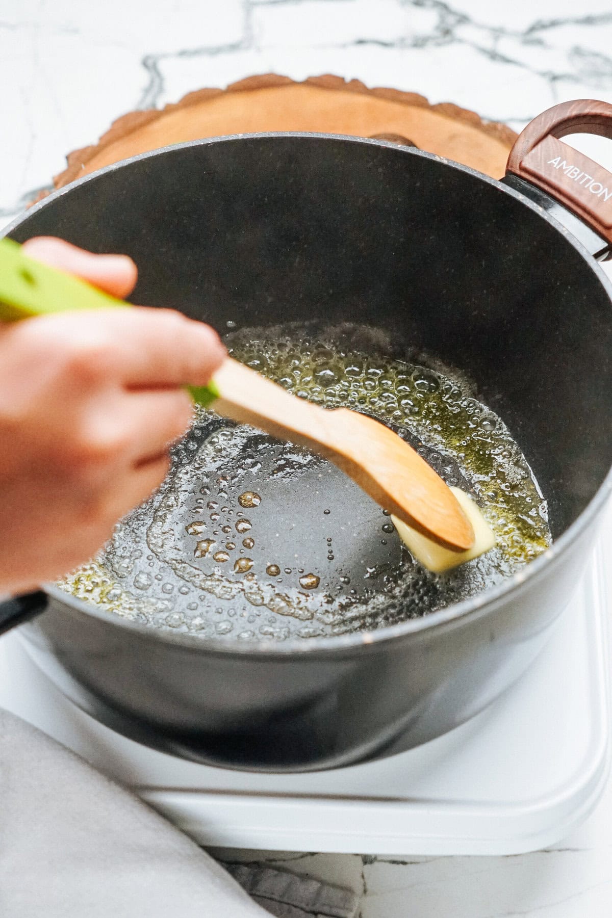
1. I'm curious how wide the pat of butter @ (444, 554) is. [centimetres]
Approx. 3.6cm.
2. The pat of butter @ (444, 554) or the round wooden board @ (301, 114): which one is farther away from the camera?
The round wooden board.
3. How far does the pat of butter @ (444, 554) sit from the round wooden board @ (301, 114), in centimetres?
Approx. 27.1cm.
